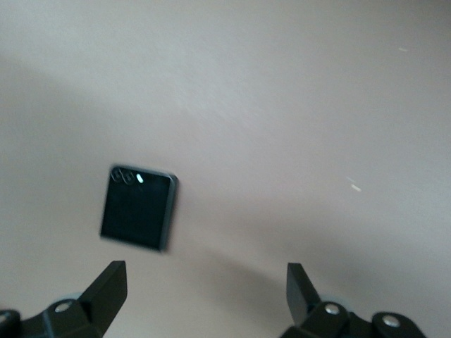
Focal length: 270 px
Jaw opening for the black flip phone at (138, 205)?
1: 1.7 in 2: 3.1 in
2

